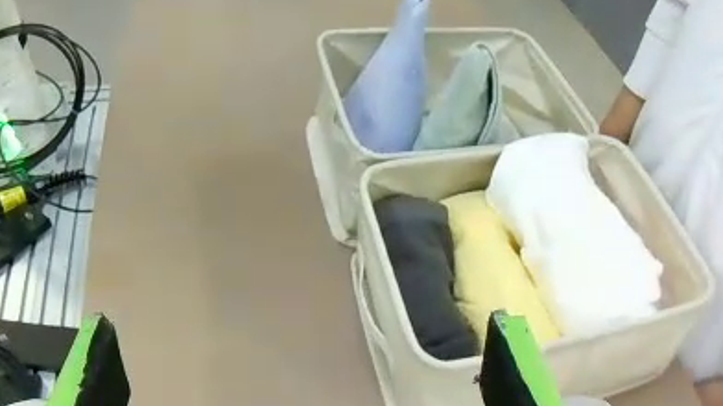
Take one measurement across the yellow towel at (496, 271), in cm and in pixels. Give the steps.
True size ≈ 6.9 cm
Edges: (454, 293), (521, 259)
Size in pixels = √((521 - 454)² + (293 - 259)²) = 75 px
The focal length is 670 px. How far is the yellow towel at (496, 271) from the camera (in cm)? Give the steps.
Depth = focal length × true size / size in pixels = 670 × 6.9 / 75 = 61.6 cm
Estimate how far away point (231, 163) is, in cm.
80.8
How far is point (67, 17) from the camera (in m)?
2.766
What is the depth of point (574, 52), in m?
2.572
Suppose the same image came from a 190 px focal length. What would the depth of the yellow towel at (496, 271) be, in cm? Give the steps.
Depth = focal length × true size / size in pixels = 190 × 6.9 / 75 = 17.5 cm
